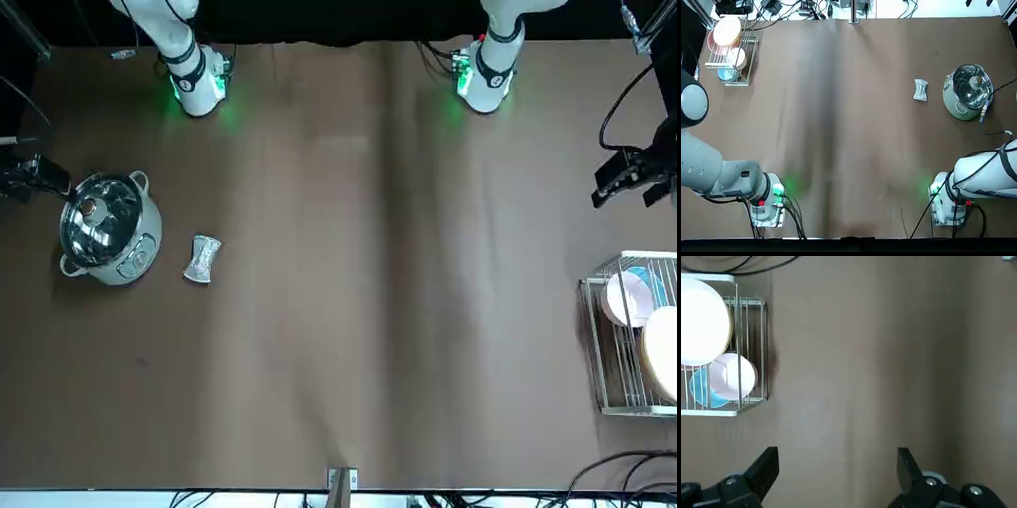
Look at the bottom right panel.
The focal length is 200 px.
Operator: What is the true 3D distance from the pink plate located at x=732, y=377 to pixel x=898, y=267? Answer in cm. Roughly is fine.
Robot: 57 centimetres.
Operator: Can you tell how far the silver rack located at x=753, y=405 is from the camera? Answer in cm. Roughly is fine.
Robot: 56 centimetres.
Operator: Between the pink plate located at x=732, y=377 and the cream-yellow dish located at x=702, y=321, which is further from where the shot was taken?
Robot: The pink plate.
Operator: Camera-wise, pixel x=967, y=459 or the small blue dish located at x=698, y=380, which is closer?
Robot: The small blue dish located at x=698, y=380.
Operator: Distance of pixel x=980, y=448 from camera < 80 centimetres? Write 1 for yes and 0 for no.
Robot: 1
